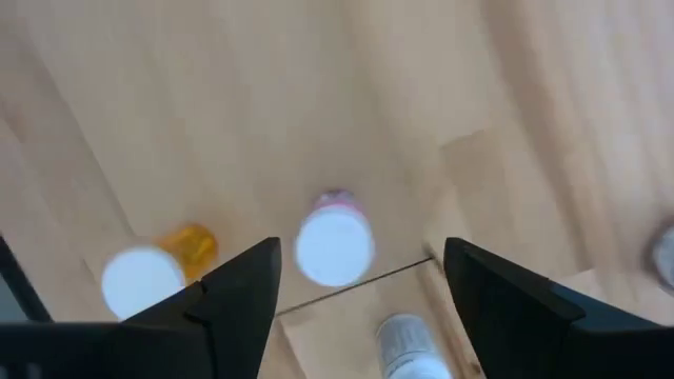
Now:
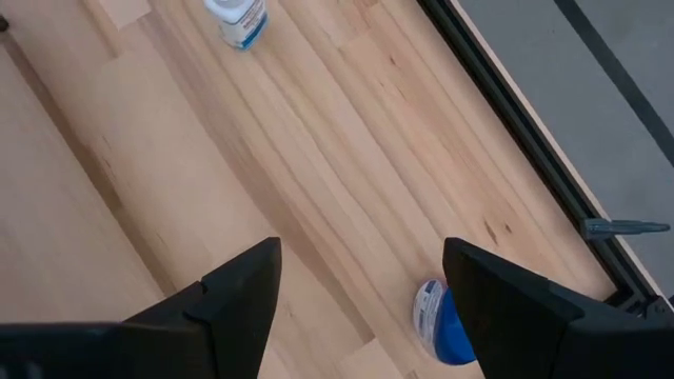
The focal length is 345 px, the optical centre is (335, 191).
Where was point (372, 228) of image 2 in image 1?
[636, 143]
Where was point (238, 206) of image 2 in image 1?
[482, 76]
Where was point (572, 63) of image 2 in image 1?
out of view
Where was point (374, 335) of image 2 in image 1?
[592, 265]
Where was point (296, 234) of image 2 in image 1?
[542, 128]
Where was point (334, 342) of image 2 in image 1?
[545, 263]
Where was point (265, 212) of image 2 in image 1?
[514, 91]
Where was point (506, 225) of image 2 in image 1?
out of view
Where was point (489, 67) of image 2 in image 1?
out of view
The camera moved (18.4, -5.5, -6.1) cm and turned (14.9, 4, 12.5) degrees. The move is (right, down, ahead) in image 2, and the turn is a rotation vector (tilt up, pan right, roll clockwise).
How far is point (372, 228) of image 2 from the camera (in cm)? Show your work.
In image 1: (636, 143)
Lens distortion: small
Corrected for the turn = (636, 143) rotated by (-14.9, -4, -12.5) degrees = (583, 176)
Parallax in x = 583 - 372 = 211 px
Pixels from centre = 583 - 335 = 248 px
Depth = (focal length * move right - pixels from centre * move ahead) / parallax = (345 * 18.4 - 248 * (-6.1)) / 211 = (6348 - (-1512.8)) / 211 = 7860.8 / 211 = 37.3 cm
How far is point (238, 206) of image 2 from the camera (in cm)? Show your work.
In image 1: (482, 76)
Lens distortion: small
Corrected for the turn = (482, 76) rotated by (-14.9, -4, -12.5) degrees = (430, 147)
Parallax in x = 430 - 238 = 192 px
Pixels from centre = 430 - 335 = 95 px
Depth = (focal length * move right - pixels from centre * move ahead) / parallax = (345 * 18.4 - 95 * (-6.1)) / 192 = (6348 - (-579.5)) / 192 = 6927.5 / 192 = 36.1 cm
